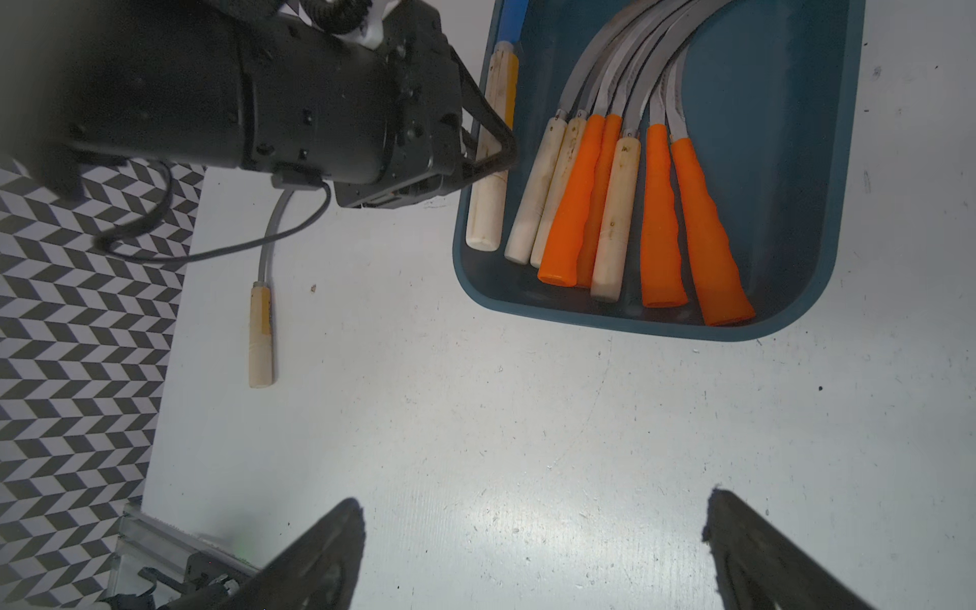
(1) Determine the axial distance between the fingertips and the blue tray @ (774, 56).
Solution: 25.1 cm
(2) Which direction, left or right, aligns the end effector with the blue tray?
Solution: right
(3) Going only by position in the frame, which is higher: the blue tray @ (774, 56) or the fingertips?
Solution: the blue tray @ (774, 56)
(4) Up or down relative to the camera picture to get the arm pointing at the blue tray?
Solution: up
